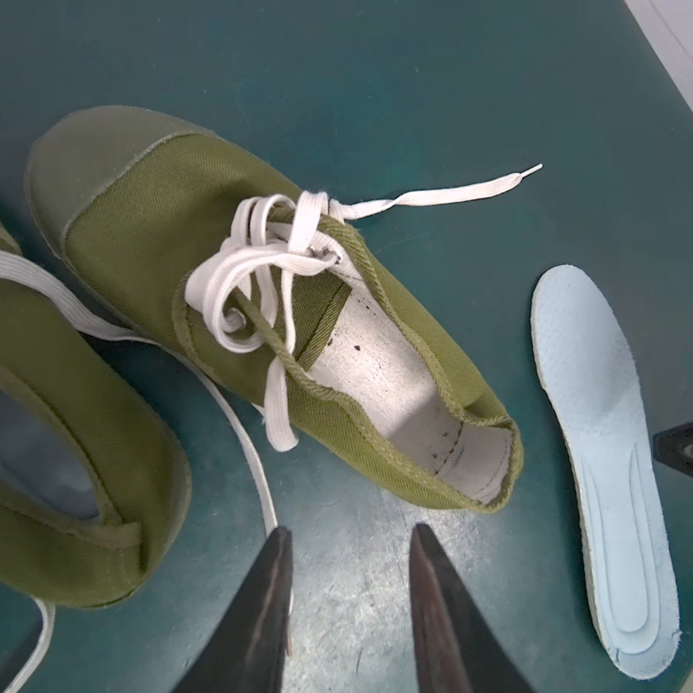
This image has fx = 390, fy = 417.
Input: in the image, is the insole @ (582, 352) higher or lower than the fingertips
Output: higher
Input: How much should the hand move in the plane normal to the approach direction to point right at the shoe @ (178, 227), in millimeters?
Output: left by 73 millimeters, then up by 52 millimeters
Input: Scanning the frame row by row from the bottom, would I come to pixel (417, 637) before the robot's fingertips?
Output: yes
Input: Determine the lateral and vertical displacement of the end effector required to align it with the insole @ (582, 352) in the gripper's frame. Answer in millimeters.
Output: right by 162 millimeters, then down by 42 millimeters
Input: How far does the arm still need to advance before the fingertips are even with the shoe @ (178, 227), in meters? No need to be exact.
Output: 0.11 meters
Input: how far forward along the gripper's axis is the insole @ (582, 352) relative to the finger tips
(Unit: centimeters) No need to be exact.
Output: 17 centimeters
